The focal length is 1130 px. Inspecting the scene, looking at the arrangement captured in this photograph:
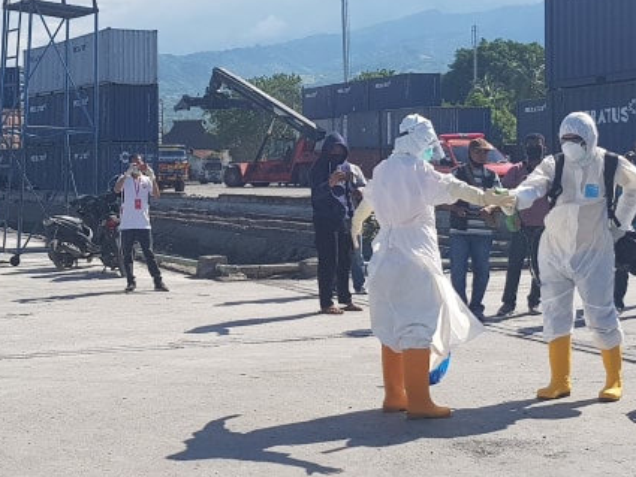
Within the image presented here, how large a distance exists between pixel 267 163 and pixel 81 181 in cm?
1506

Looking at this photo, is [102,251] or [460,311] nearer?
[460,311]

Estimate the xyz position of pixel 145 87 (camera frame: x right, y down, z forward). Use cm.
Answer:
(-620, -545, 4041)

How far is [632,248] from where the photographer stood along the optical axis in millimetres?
8052

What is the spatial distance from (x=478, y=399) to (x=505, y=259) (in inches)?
381

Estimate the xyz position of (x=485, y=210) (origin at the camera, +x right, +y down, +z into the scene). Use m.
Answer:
(1.21, -0.21, 8.19)

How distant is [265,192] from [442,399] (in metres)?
39.6

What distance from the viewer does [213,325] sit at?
11.6m

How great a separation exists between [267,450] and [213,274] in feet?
33.1

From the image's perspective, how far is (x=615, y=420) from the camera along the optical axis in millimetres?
7103

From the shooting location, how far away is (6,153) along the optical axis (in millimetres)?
22768

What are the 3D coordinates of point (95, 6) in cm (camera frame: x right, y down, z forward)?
(-399, -415, 2001)

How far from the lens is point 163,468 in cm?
606

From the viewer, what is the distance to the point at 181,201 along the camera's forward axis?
129 ft

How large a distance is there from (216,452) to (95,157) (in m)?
14.7

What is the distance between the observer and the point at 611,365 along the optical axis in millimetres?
7683

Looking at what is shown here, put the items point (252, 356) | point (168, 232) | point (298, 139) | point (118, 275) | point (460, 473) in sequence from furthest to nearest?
point (298, 139), point (168, 232), point (118, 275), point (252, 356), point (460, 473)

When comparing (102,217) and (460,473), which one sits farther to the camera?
(102,217)

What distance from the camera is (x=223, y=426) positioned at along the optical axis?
701 centimetres

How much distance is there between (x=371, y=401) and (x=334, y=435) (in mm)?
990

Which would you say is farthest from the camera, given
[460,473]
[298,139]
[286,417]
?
[298,139]

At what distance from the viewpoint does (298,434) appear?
6809 millimetres

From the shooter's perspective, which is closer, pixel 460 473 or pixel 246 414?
pixel 460 473
